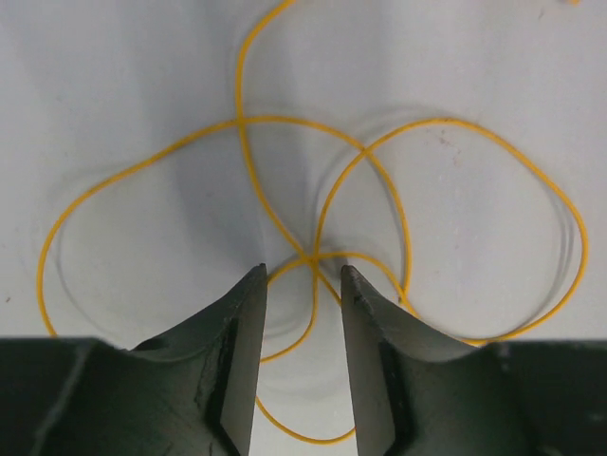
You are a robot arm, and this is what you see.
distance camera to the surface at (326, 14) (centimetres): 12.2
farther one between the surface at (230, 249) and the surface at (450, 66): surface at (230, 249)
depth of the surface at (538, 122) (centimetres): 13.3
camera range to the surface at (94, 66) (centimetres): 12.8
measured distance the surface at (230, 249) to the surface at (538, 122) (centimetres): 12.6
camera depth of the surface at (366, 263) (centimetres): 15.2
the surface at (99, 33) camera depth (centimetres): 12.5
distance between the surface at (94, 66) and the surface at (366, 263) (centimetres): 12.4
